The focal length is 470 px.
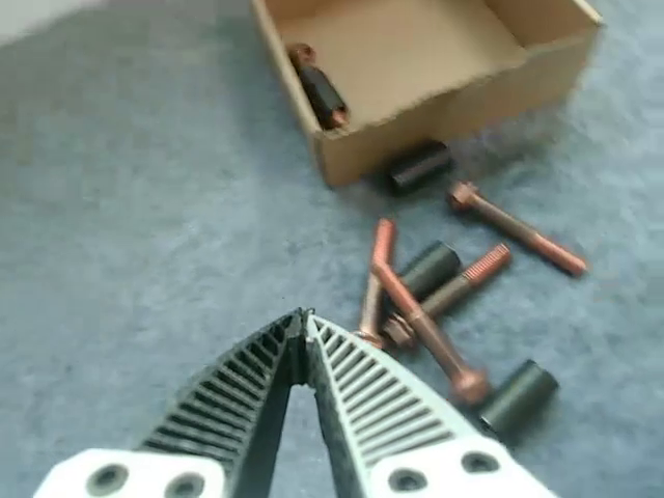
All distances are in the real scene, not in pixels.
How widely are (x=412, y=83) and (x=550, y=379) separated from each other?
0.18m

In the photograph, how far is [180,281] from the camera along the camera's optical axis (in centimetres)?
25.8

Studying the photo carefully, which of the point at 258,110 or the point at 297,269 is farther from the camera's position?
the point at 258,110

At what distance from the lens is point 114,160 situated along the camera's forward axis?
0.30m

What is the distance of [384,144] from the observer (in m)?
0.25

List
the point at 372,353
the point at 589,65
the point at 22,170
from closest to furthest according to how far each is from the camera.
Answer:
the point at 372,353 < the point at 589,65 < the point at 22,170

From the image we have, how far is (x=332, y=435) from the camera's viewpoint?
98 mm

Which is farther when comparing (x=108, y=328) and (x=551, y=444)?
(x=108, y=328)

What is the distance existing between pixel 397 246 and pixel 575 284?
0.283 ft

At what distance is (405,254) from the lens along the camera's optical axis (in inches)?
9.59

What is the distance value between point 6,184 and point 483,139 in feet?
1.00

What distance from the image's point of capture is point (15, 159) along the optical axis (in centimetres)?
31.7

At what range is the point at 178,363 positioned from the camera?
0.24m

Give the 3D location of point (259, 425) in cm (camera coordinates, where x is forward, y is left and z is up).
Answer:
(9.2, 1.4, -3.5)

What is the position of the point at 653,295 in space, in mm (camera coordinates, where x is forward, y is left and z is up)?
(215, -147, -21)

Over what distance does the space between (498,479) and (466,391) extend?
0.452 feet

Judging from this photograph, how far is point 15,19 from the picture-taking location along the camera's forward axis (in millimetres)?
381

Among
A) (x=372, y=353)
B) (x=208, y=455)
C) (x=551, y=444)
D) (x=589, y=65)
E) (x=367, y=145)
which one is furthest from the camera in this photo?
(x=589, y=65)

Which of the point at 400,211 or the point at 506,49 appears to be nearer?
the point at 400,211

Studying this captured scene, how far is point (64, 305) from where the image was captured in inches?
10.36

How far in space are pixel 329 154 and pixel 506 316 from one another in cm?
11.9

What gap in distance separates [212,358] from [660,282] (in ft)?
0.71

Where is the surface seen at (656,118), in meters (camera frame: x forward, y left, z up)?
(0.251, -0.174, 0.070)
